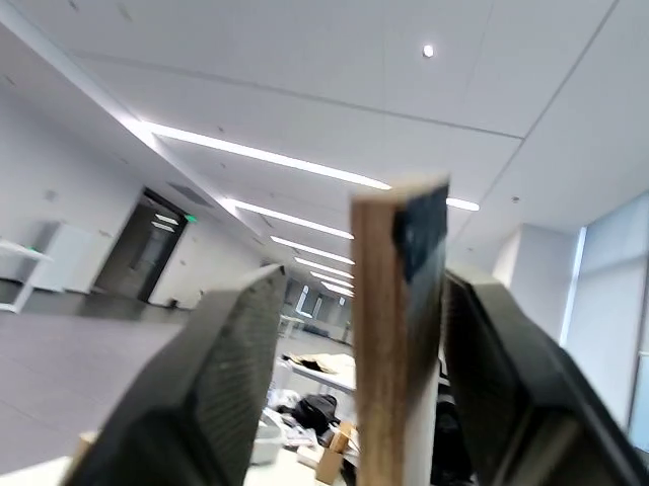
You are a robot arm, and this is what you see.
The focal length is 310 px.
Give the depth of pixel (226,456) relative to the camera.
approx. 65 mm

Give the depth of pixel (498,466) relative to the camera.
approx. 63 mm

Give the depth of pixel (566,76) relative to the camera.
approx. 1610 mm

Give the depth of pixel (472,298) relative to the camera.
approx. 69 mm

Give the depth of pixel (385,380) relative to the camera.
approx. 63 mm

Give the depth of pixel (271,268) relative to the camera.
approx. 90 mm

